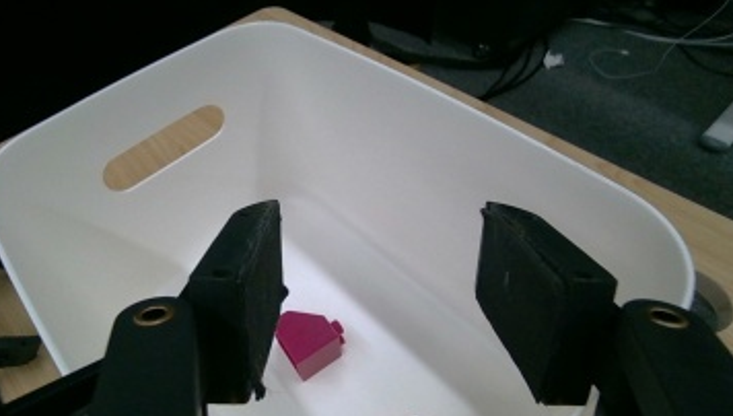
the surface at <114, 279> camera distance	0.262 m.
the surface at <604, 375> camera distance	0.076 m.
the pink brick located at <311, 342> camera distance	0.253 m.
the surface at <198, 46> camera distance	0.255 m.
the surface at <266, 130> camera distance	0.313 m.
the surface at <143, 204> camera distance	0.276 m.
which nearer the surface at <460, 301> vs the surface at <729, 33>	The surface at <460, 301>.
